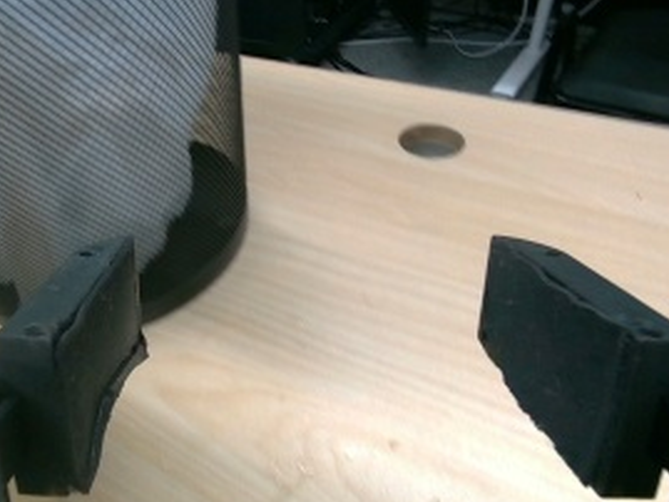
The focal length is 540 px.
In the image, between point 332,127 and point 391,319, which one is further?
point 332,127

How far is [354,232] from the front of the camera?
35.1 centimetres

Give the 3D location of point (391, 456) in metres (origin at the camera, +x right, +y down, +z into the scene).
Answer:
(0.024, 0.089, 0.244)

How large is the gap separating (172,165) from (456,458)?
18.7 cm

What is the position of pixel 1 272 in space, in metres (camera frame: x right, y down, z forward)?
(-0.170, 0.011, 0.256)

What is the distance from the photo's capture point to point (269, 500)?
0.228 meters

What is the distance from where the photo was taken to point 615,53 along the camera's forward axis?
981 mm

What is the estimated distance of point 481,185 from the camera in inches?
15.22

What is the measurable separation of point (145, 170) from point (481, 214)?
21.7 centimetres

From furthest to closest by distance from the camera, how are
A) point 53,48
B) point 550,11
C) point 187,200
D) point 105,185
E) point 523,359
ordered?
point 550,11 → point 187,200 → point 105,185 → point 53,48 → point 523,359

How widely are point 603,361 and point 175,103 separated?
216mm

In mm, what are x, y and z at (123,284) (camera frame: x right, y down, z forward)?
(-36, 6, 87)

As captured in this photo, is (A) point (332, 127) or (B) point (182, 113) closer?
(B) point (182, 113)

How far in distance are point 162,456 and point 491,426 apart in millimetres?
149

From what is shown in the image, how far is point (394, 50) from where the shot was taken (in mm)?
2043

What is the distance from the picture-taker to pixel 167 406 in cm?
25.8

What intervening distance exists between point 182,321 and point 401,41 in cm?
202.6

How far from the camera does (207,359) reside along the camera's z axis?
0.914ft

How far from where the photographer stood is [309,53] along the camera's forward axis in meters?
1.921

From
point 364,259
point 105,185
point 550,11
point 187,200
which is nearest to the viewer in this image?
point 105,185

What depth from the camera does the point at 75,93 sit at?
0.671 feet

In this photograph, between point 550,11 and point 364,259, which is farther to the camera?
point 550,11

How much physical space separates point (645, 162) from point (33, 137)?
1.286 feet
